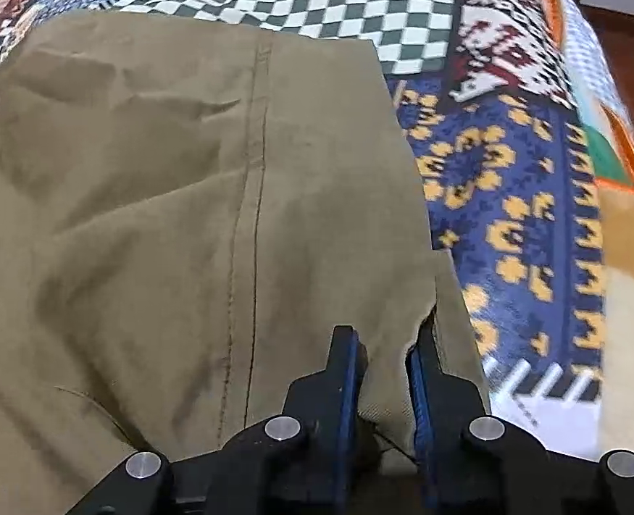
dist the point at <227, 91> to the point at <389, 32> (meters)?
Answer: 0.11 meters
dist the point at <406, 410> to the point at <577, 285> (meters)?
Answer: 0.07 meters
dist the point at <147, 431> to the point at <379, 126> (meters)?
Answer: 0.14 meters
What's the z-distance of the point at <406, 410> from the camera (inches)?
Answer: 4 inches
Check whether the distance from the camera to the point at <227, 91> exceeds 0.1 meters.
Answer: yes
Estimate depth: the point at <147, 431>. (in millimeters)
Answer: 124 millimeters
